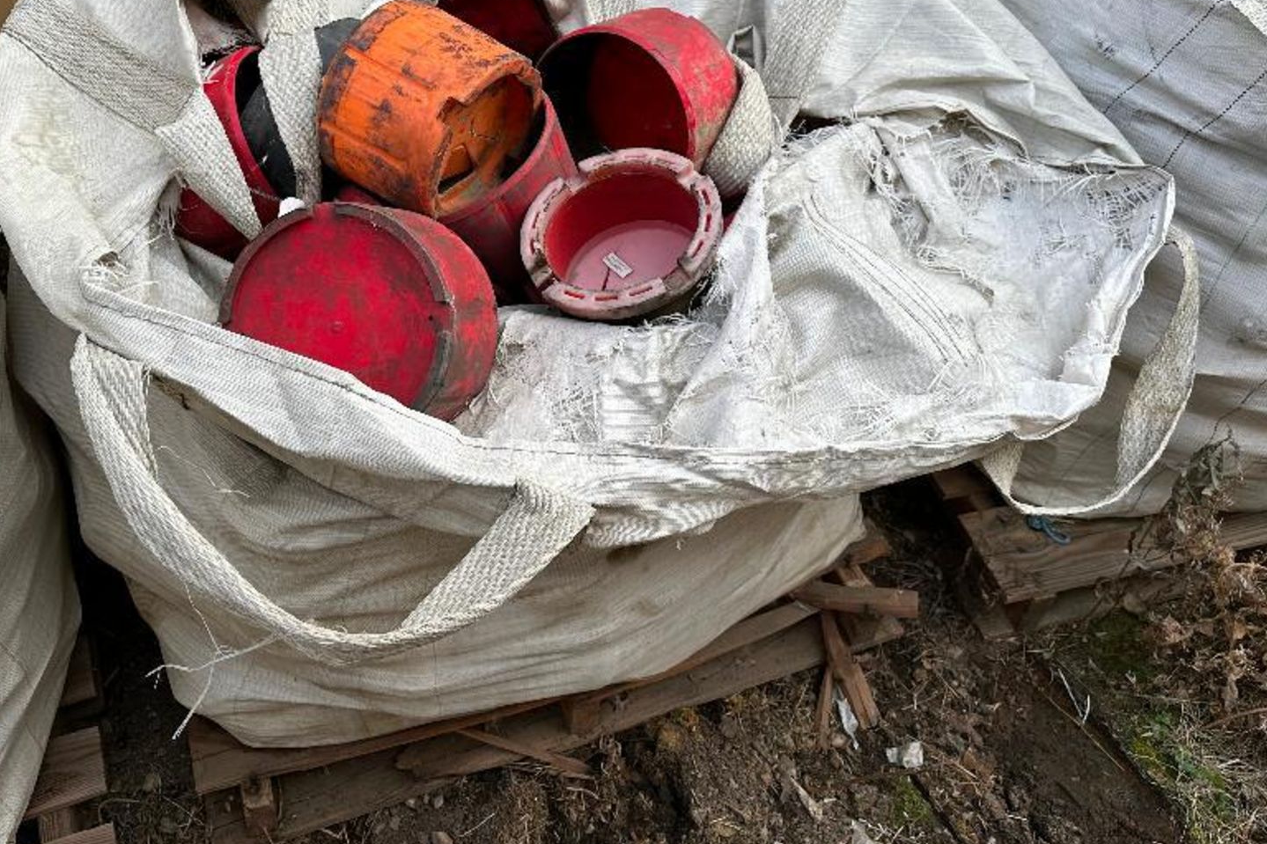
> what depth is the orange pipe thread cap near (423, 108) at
Maybe 134.7 centimeters.
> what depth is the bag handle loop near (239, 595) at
Maybe 115.2 centimeters.
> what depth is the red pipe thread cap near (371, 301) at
Maybe 132.3 centimeters.
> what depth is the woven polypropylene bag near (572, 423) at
Maybe 133.9 centimeters.
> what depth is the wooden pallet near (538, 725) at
Maybe 159.3 centimeters.
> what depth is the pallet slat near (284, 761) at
Maybe 150.9 centimeters.
